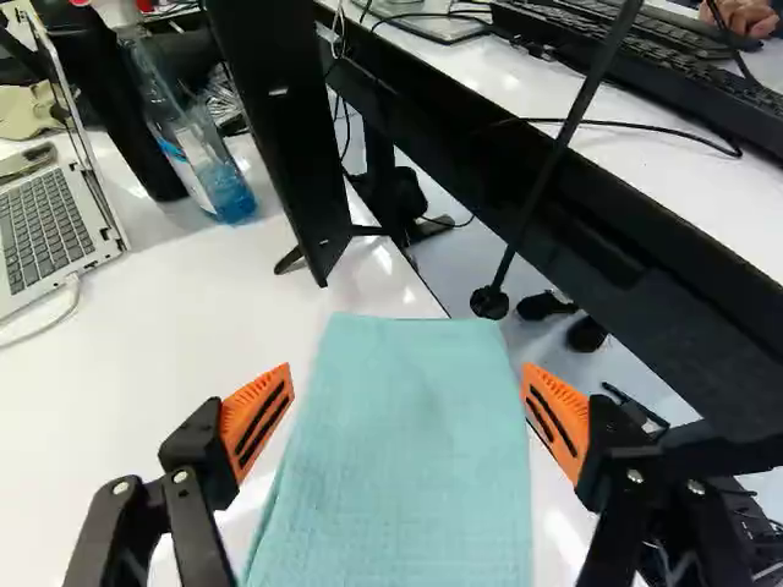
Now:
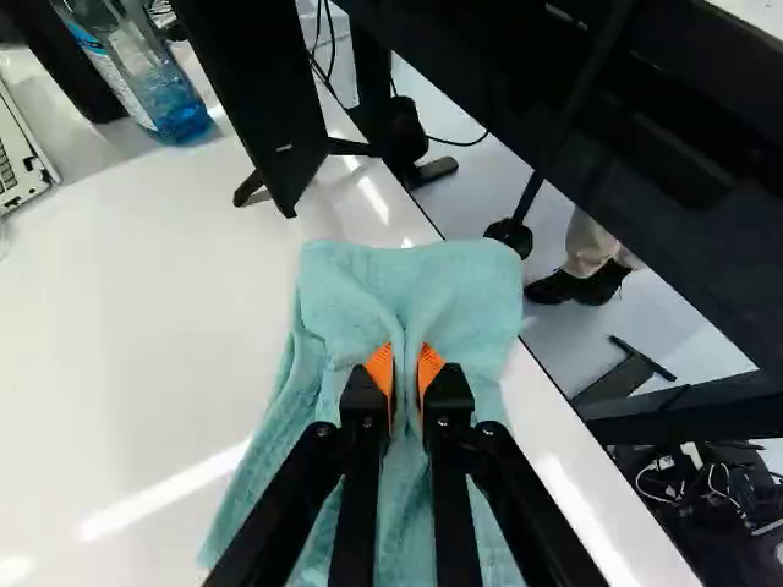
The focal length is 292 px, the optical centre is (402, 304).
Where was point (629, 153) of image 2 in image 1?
[572, 243]
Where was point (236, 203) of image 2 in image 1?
[276, 271]
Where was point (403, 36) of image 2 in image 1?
[405, 142]
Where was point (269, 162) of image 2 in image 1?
[312, 249]
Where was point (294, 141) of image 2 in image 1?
[330, 233]
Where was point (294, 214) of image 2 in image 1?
[325, 285]
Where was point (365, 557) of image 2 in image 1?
on the gripper
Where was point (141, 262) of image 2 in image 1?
[200, 317]
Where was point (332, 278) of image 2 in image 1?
[352, 333]
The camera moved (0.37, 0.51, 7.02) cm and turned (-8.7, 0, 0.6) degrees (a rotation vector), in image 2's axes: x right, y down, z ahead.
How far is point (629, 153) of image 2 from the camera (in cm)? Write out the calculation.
Match in image 1: (572, 243)
Lens distortion: small
Without the rotation = (572, 243) rotated by (8.7, 0, -0.6) degrees = (579, 193)
Disparity in x = 579 - 629 = -50 px
Pixels from centre = 579 - 402 = 177 px
Depth = (focal length × move right - pixels from centre × move ahead) / disparity = (292 × 0.37 - 177 × 7.02) / (-50) = (108.04 - 1242.54) / (-50) = -1134.5 / (-50) = 22.7 cm
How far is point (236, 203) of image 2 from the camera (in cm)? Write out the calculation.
Match in image 1: (276, 271)
Lens distortion: small
Without the rotation = (276, 271) rotated by (8.7, 0, -0.6) degrees = (272, 226)
Disparity in x = 272 - 236 = 36 px
Pixels from centre = 272 - 402 = -130 px
Depth = (focal length × move right - pixels from centre × move ahead) / disparity = (292 × 0.37 - (-130) × 7.02) / 36 = (108.04 - (-912.6)) / 36 = 1020.64 / 36 = 28.4 cm
